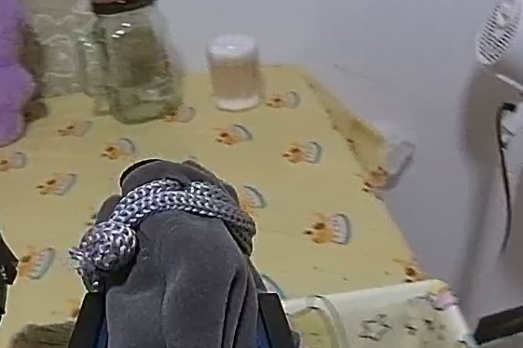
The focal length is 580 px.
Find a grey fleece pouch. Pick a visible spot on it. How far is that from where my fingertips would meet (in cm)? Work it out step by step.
Where the fingertips would meet: pixel (184, 326), depth ≈ 12.9 cm
Grey fleece pouch: pixel (181, 309), depth ≈ 9.8 cm
Ahead = object depth - fingertip depth = 9.8 - 12.9 = -3.1 cm
Right of the fingertips ≈ -0.1 cm
Down from the fingertips ≈ -1.2 cm
Distance = sqrt(ahead^2 + right^2 + down^2) = sqrt((-3.1)^2 + (-0.1)^2 + (-1.2)^2) = 3.3 cm
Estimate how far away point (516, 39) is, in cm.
56.0
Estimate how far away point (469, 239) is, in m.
0.936
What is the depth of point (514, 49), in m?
0.568
